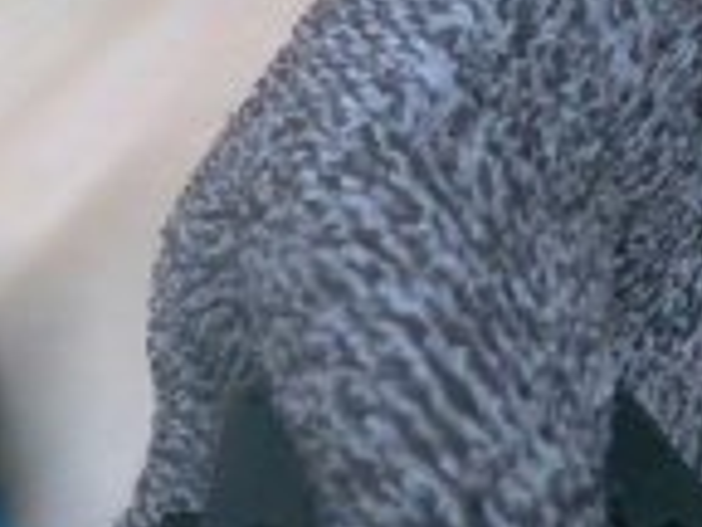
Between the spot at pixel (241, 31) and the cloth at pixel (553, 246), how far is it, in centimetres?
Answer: 15.9 centimetres.
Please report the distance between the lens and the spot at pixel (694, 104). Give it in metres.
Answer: 0.098 metres.
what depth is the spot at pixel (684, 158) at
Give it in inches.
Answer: 3.9 inches.
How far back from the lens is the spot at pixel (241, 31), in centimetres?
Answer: 23.5 centimetres.
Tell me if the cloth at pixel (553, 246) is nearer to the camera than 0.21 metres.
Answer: Yes.
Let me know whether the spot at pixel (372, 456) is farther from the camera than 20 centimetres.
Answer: No.
